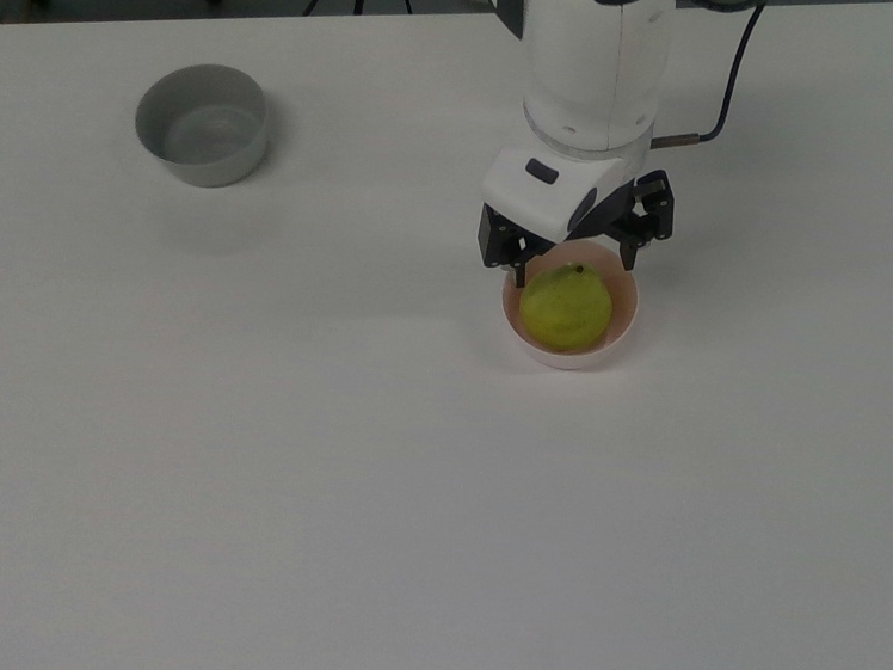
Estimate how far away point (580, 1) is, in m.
0.570
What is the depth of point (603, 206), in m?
0.746
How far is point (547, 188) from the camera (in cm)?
67.8
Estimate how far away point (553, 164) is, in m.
0.680
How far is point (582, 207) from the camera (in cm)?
68.1
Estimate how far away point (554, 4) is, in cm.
58.0
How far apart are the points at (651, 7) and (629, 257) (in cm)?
30.7
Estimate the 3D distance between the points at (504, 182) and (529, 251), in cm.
13.7
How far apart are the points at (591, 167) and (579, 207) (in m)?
0.026
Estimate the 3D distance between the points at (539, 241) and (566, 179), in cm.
13.6
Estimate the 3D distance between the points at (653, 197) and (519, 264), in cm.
11.7
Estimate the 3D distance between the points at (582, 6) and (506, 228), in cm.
23.7
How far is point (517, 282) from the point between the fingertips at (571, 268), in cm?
5.1
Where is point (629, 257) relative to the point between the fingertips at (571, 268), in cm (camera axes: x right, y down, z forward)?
4.8, -0.7, -1.6
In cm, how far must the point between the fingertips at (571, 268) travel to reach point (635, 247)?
6.1
